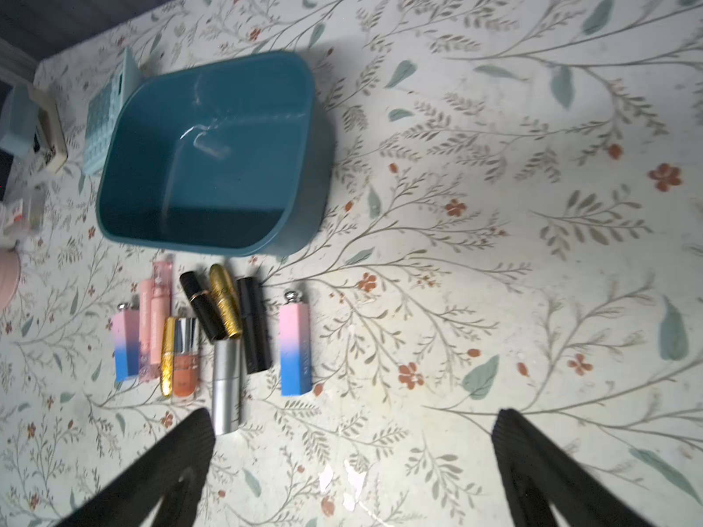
Question: If someone blew on the teal storage box at (217, 172) from the side facing away from the middle of the photo, which way would it drift in the image, right or left?
Answer: right

Question: Which vertical rule-of-thirds line is the teal storage box at (217, 172) farther from: right or left?
Answer: right

Question: Moving the gold tube at (223, 291) the least distance sideways to touch a side border, which border, left or right, would it touch?
Answer: left

